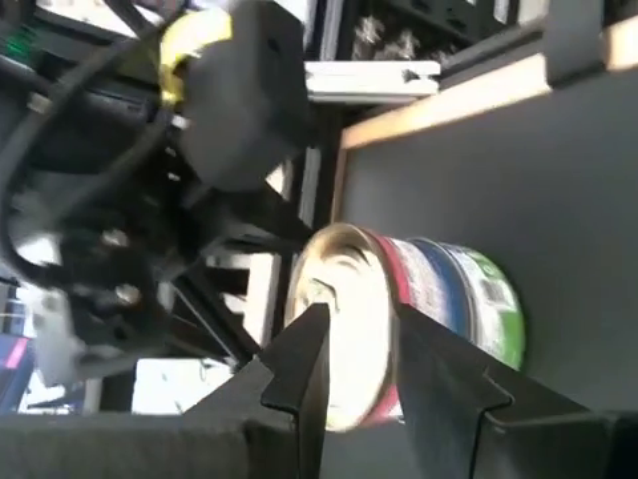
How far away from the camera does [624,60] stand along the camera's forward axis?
6.22 inches

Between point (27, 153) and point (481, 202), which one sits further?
point (481, 202)

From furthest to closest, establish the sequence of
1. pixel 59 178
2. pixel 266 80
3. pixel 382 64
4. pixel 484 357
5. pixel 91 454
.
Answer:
pixel 382 64
pixel 59 178
pixel 266 80
pixel 484 357
pixel 91 454

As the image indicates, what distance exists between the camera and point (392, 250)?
0.166 metres

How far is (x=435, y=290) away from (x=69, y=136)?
144 mm

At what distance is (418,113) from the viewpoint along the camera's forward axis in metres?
0.262

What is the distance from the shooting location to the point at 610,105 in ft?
0.527

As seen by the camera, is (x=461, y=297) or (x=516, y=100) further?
(x=516, y=100)

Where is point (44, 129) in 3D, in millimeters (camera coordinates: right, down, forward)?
(-94, -38, 149)

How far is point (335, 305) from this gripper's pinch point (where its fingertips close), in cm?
7.2

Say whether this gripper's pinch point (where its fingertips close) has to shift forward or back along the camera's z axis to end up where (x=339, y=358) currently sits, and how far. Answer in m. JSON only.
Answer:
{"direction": "forward", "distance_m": 0.061}

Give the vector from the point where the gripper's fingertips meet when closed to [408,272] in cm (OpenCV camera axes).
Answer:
(2.1, -0.8, 5.2)

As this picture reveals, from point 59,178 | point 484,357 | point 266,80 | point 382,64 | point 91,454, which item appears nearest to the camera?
point 91,454

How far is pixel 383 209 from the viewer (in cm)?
28.5

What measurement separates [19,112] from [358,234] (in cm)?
12.9

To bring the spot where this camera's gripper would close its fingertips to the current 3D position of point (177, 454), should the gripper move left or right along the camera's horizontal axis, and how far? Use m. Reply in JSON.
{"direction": "left", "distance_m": 0.024}

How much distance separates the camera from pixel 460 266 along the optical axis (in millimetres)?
178

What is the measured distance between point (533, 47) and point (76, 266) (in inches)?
8.18

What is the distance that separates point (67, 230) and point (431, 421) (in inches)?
5.11

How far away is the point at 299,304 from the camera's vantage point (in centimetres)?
21.6

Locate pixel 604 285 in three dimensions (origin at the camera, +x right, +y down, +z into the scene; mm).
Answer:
(105, 17, 155)

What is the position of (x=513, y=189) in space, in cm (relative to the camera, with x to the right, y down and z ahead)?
(8.9, -2.3, 19.6)

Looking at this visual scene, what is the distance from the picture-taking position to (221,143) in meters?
0.137

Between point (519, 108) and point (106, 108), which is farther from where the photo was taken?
point (519, 108)

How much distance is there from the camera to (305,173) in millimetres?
364

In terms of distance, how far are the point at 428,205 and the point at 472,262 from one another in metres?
0.068

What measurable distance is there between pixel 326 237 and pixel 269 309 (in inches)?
7.96
